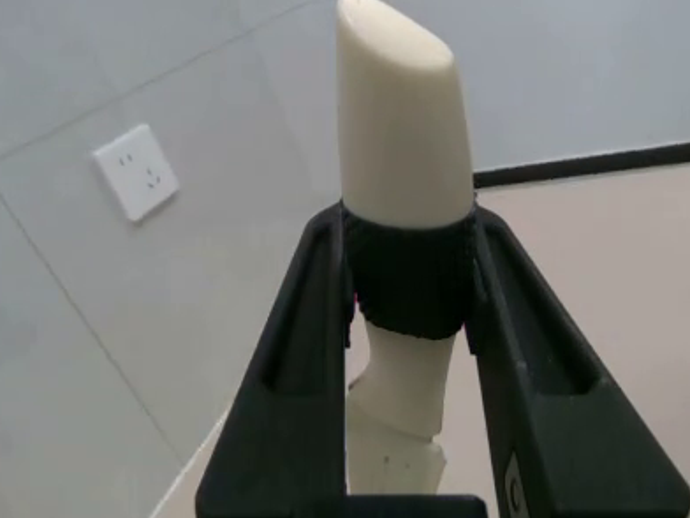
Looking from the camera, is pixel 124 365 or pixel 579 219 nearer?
pixel 124 365

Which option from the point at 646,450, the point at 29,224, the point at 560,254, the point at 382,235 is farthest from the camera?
the point at 560,254

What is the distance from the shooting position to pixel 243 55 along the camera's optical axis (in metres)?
0.900

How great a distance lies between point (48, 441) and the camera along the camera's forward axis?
21.34 inches

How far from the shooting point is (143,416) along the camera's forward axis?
639mm

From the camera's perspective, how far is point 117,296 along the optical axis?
636 millimetres

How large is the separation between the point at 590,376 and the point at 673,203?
88.3cm

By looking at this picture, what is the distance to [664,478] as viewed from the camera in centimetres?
6.3

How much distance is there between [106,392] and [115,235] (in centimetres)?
17.1

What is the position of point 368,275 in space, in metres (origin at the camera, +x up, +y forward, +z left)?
(-0.003, 0.101, -0.004)

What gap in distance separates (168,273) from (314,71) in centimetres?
51.8

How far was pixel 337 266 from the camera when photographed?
9.9cm

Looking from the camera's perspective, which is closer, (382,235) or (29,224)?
(382,235)

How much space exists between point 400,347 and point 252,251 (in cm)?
75.6

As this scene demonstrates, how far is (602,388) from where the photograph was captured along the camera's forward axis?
74 millimetres

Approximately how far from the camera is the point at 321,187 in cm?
104.3

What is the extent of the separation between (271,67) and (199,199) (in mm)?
327

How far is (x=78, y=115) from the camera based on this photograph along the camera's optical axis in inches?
24.62

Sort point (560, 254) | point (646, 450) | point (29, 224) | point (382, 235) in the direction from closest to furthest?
point (646, 450), point (382, 235), point (29, 224), point (560, 254)

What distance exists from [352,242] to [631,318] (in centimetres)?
64.1

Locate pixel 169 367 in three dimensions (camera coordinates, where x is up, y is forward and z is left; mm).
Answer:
(-128, 682, 207)

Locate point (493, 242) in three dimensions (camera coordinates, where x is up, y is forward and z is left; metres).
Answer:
(0.003, 0.103, -0.027)

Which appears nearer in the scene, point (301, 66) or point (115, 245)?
point (115, 245)
